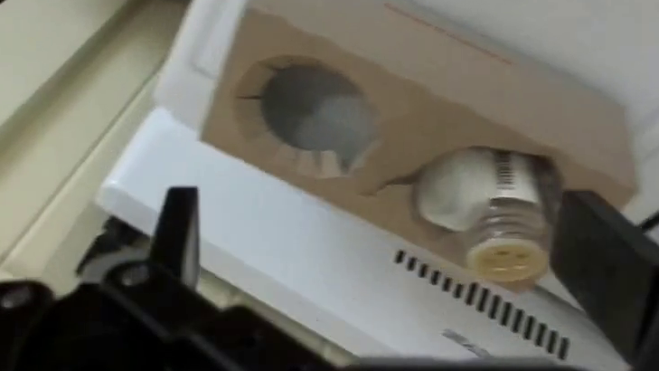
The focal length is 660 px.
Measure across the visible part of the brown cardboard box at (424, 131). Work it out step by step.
Real size ~ 12.1 cm
Edge pixels: (380, 226), (470, 36)
Size in pixels = sqrt((470 - 380)**2 + (226 - 36)**2) = 210 px
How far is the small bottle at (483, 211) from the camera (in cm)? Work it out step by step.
Real size ~ 6.6 cm
Edge pixels: (474, 272), (494, 149)
Size in pixels = sqrt((494 - 474)**2 + (272 - 149)**2) = 125 px
Depth = focal length * real size / size in pixels = 660 * 6.6 / 125 = 34.8 cm
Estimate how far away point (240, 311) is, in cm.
9.8
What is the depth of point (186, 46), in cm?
46.7
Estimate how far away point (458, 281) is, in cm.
53.0
